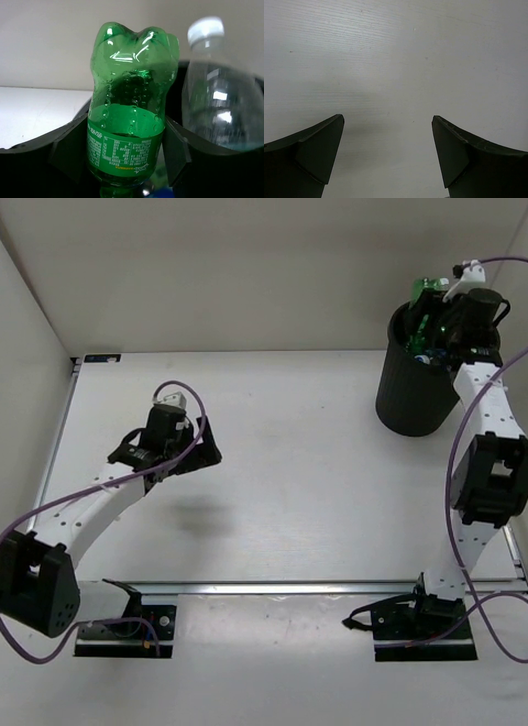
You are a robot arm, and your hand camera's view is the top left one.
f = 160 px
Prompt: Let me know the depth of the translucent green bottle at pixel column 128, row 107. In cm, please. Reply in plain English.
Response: In this image, the depth of the translucent green bottle at pixel column 128, row 107 is roughly 10.5 cm.

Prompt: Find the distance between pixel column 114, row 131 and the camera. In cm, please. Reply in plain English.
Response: Relative to the camera, pixel column 114, row 131 sits at a depth of 10.1 cm.

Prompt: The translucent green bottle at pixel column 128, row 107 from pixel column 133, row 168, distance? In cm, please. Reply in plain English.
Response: Going straight from the translucent green bottle at pixel column 128, row 107 to pixel column 133, row 168 covers 4.0 cm.

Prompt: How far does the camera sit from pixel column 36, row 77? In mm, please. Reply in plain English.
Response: The z-distance from the camera to pixel column 36, row 77 is 493 mm.

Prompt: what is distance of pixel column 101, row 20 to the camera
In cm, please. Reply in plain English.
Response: From where the picture was taken, pixel column 101, row 20 is about 29.0 cm away.

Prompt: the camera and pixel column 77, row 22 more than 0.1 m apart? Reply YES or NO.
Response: YES

